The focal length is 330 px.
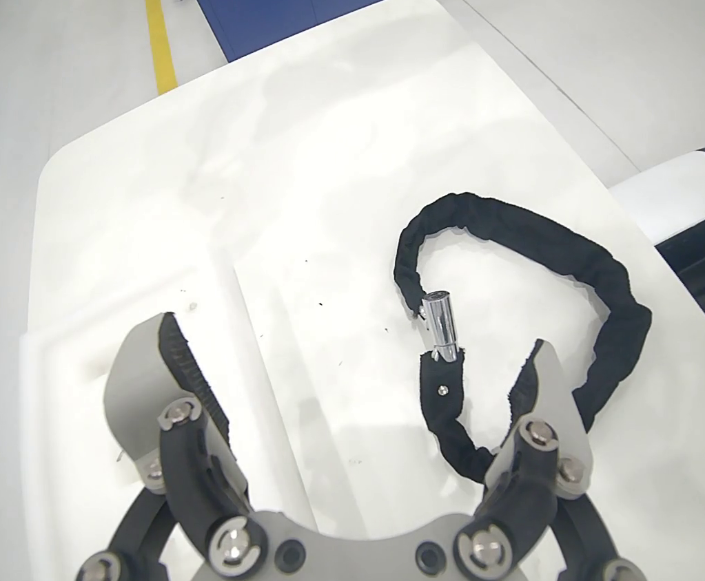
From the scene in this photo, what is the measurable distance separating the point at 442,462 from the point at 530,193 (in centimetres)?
24.6

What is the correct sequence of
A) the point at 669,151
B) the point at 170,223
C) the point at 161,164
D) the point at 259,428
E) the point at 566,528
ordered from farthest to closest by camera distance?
1. the point at 669,151
2. the point at 161,164
3. the point at 170,223
4. the point at 259,428
5. the point at 566,528

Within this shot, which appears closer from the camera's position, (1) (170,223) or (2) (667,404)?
(2) (667,404)

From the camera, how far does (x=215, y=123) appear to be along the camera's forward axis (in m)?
0.437

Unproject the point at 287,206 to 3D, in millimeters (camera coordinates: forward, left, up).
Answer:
(354, 68, 86)

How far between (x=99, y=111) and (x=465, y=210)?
1.995 metres

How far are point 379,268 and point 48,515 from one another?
0.334 meters

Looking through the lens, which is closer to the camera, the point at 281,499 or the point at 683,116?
the point at 281,499

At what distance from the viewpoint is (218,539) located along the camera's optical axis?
0.056 m

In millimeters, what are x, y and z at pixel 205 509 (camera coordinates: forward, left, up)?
(65, 31, -46)

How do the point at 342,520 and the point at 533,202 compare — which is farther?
the point at 533,202

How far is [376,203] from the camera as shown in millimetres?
332

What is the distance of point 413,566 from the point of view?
0.171 feet

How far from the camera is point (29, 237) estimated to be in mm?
1329

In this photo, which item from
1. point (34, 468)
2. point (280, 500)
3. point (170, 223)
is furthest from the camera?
point (170, 223)

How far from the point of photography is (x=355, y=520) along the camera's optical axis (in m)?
0.215

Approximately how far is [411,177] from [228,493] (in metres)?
0.320

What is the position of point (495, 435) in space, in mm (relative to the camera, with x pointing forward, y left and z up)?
(221, -102, -103)

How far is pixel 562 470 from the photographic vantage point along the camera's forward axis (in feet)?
0.243

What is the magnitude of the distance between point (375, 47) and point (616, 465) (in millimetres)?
506

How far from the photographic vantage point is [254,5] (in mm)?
1018

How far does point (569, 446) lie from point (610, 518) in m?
0.185

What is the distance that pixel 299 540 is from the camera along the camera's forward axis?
5.6cm
